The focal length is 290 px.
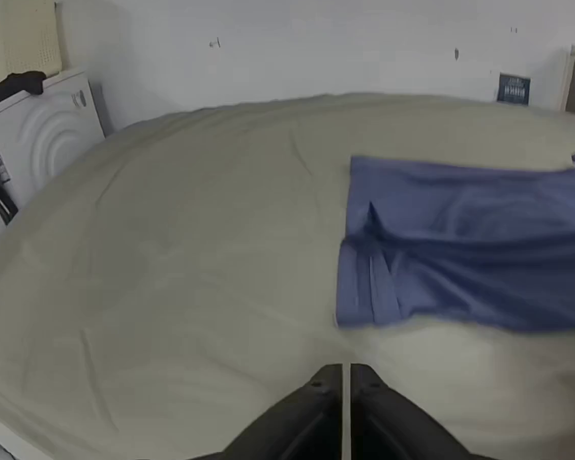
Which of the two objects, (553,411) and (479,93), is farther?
(479,93)

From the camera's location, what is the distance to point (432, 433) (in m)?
0.053

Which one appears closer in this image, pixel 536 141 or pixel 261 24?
pixel 536 141

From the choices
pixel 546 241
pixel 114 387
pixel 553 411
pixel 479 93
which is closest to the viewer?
pixel 553 411

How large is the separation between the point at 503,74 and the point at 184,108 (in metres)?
1.422

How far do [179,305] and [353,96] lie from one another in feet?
2.967

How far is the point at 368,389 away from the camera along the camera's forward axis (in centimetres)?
8.1

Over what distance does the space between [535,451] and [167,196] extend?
0.585m

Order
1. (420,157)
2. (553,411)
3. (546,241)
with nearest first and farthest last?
(553,411)
(546,241)
(420,157)

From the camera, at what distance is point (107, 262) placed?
1.227ft

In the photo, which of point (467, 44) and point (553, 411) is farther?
point (467, 44)

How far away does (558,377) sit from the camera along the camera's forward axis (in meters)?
0.145

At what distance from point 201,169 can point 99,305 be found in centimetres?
33.2

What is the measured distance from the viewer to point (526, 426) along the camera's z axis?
0.129 meters

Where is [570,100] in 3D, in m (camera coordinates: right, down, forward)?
(1.212, -0.620, 0.765)

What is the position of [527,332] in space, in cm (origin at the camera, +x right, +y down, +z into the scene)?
(21.3, 9.4, 18.6)

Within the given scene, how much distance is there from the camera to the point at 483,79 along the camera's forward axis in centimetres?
93.0

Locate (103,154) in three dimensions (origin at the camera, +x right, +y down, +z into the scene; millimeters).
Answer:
(-612, -245, 822)

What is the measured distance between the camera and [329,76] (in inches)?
41.50

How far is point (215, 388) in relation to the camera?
212 mm

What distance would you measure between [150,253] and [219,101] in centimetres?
99.7

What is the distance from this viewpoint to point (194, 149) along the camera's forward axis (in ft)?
2.185

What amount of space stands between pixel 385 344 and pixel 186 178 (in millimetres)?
463
